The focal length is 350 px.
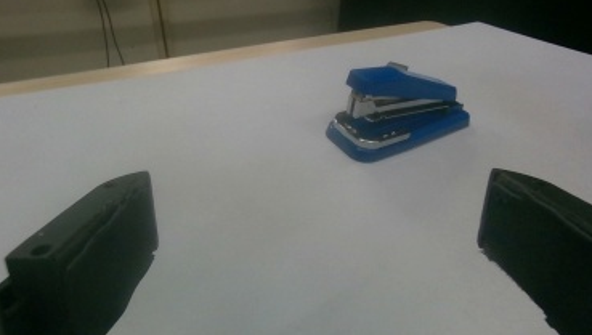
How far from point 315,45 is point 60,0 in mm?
1078

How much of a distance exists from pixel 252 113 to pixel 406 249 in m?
0.19

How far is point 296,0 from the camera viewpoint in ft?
5.43

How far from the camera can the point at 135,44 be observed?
135.4cm

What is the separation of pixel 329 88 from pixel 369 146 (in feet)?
0.42

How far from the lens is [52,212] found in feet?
0.71

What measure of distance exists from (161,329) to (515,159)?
28.7cm

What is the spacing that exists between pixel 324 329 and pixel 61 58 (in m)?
1.44

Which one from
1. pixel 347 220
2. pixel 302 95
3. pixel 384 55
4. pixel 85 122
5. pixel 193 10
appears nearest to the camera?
pixel 347 220

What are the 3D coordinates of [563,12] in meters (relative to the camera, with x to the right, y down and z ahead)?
(0.551, -0.321, 0.729)

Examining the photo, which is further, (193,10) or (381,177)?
(193,10)

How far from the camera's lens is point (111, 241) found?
0.224 feet

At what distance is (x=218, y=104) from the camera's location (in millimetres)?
337

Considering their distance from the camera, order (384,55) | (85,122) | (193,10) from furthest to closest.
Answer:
(193,10) > (384,55) > (85,122)

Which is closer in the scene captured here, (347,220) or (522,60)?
(347,220)

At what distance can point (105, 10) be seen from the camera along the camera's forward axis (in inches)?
48.37

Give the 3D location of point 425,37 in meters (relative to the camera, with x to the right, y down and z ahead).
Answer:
(0.196, -0.197, 0.529)

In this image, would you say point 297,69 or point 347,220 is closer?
point 347,220

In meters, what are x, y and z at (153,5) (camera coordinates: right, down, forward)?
(-0.558, -0.634, 1.325)

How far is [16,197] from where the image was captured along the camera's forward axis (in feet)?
0.74

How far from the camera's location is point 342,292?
0.18 m

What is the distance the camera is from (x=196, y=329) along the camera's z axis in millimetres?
164

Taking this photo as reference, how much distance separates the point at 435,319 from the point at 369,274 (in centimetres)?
3.8
